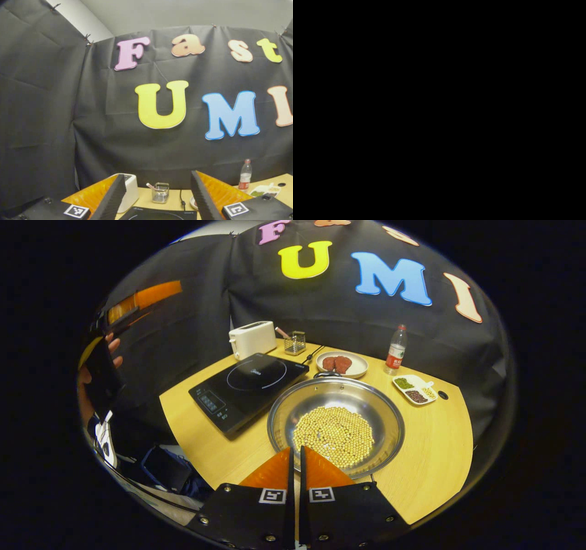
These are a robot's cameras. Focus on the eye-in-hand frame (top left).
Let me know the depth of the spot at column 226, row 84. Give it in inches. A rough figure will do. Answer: Roughly 32 in.
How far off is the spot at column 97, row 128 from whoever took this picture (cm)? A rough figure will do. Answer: Roughly 96 cm.
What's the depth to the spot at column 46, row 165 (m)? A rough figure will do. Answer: Roughly 0.64 m.
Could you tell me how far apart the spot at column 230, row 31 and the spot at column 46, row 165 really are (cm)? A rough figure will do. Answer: Roughly 189 cm.
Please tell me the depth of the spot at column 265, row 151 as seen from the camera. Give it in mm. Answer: Roughly 595 mm.
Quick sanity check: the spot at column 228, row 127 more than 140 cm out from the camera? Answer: No.
